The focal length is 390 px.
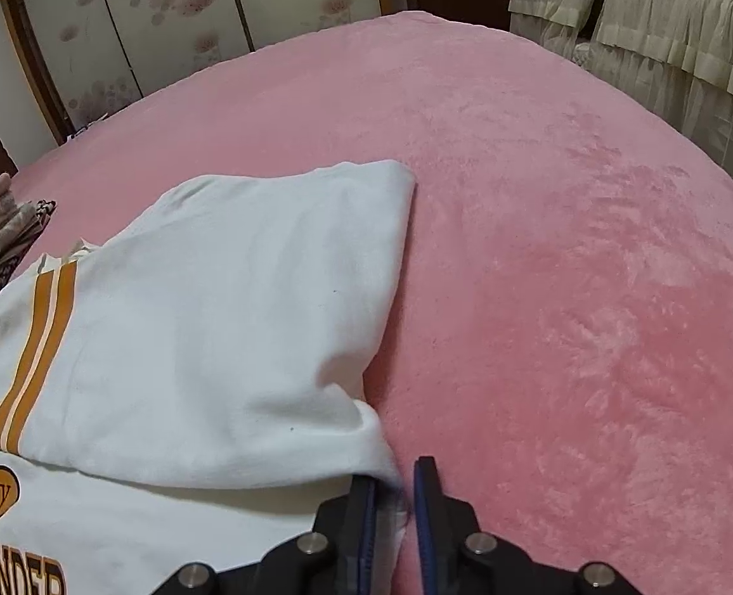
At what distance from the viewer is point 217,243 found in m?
0.208

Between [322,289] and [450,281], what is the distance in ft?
0.175

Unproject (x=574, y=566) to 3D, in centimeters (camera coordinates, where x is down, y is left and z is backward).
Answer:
(7.4, -5.9, -7.9)

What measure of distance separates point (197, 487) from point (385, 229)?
0.138 metres

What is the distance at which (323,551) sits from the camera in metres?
0.068

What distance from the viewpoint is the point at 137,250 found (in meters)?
0.225

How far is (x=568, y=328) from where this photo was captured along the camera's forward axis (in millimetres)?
133

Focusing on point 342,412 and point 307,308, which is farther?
point 307,308

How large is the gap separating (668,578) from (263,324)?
0.559 feet

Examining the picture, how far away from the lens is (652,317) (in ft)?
0.413

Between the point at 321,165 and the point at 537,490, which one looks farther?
the point at 321,165

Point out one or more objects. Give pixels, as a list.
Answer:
- draped cream cover (711, 38)

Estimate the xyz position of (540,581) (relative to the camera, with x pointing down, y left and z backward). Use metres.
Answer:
(0.054, -0.033, -0.054)

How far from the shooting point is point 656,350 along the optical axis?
0.379 ft

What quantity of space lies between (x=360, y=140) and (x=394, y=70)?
22.8 centimetres

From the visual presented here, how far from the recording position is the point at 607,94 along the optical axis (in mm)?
323

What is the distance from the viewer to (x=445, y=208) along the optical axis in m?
0.198
